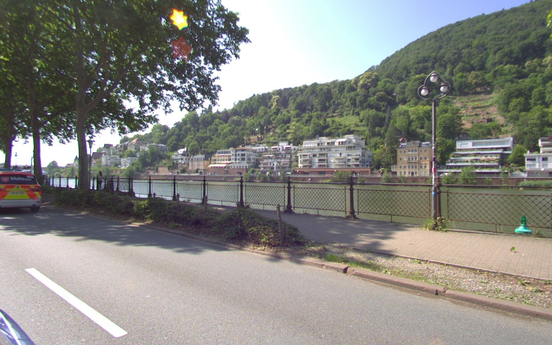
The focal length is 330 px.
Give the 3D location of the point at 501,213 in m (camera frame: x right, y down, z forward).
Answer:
(5.27, 0.92, 7.79)

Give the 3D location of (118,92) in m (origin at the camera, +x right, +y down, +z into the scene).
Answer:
(-13.52, -6.66, 27.39)

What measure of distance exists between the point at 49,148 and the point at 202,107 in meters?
40.0

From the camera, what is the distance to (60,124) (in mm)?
38681

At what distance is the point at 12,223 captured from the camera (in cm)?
970

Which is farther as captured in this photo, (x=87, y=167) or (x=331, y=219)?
(x=87, y=167)

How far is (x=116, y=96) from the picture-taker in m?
29.9

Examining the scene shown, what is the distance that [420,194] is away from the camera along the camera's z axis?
8.96 meters

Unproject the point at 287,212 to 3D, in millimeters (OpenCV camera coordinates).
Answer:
(426, 1399, 11756)

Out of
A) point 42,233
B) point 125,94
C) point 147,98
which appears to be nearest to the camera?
point 42,233

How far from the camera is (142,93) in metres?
24.4

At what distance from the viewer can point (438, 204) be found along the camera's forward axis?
27.1ft

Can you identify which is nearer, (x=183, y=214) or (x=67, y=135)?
(x=183, y=214)

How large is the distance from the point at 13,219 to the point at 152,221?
16.1ft

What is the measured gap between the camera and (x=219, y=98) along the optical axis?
2229 centimetres

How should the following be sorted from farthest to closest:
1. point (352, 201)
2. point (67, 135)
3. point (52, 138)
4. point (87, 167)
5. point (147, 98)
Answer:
point (52, 138), point (67, 135), point (147, 98), point (87, 167), point (352, 201)

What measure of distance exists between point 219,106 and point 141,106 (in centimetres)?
871

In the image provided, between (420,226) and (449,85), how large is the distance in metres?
3.60

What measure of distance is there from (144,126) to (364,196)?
79.4ft

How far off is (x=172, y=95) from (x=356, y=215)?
1785cm

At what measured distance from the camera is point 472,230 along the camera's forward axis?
8.19 m

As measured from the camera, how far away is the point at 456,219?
8.42 metres

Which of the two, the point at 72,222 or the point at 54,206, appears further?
the point at 54,206
